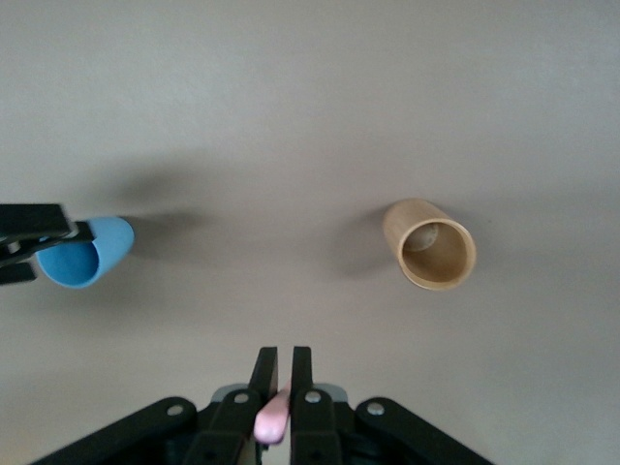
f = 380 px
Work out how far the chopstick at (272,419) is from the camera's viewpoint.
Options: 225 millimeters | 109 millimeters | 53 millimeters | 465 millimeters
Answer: 109 millimeters
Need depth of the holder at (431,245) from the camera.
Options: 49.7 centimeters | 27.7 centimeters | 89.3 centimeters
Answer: 49.7 centimeters
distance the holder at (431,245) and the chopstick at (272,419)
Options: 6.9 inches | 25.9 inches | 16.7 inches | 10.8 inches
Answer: 16.7 inches
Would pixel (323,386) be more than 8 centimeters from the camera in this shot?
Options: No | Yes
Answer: Yes
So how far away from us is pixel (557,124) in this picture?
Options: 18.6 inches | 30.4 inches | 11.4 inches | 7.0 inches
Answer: 18.6 inches
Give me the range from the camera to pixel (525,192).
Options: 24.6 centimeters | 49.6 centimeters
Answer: 49.6 centimeters
